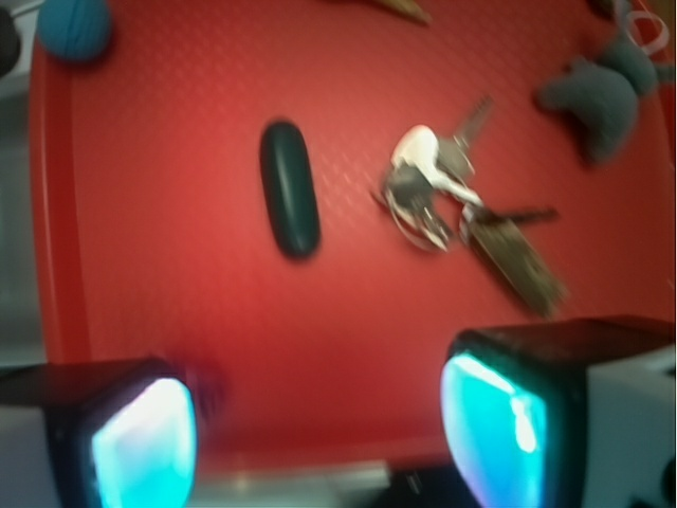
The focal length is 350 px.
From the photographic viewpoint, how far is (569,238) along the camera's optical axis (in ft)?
0.640

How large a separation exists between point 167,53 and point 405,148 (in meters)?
0.146

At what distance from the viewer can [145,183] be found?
0.636ft

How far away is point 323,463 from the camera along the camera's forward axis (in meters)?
0.189

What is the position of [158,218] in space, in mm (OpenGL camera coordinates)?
(-92, 23, -194)

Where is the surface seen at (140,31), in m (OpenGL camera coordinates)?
(-0.106, 0.133, -0.192)

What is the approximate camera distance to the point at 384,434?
0.194m

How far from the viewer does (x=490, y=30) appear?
0.633ft

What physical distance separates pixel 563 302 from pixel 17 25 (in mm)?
377

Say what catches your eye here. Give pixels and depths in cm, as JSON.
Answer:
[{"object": "pickle", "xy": [288, 187], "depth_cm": 17.5}]

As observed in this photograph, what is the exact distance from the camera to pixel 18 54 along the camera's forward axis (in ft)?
0.628

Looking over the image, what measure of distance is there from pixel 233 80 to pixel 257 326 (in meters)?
0.139

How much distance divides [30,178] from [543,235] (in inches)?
11.93

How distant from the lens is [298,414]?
7.71 inches

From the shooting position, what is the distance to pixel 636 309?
197 mm
